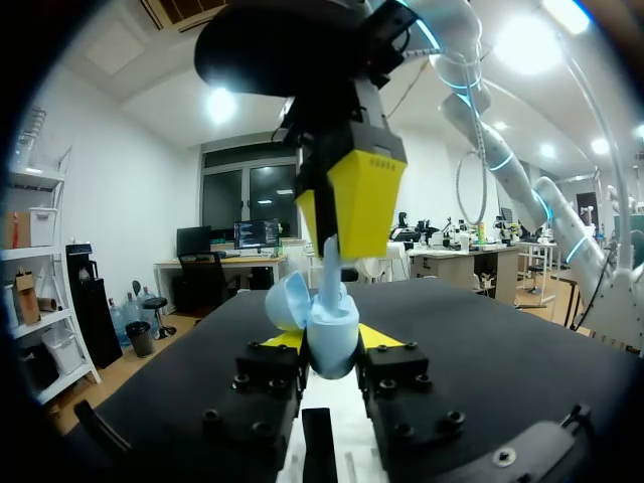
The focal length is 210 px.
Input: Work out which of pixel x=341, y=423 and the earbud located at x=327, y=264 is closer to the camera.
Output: earbud located at x=327, y=264
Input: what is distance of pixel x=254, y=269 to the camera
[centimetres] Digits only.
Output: 211.8
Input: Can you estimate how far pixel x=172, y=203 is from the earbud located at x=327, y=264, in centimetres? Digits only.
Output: 309.5
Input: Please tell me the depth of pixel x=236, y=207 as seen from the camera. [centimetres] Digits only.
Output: 285.0
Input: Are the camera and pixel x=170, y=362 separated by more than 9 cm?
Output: yes
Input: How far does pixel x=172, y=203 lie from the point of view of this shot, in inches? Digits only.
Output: 88.1
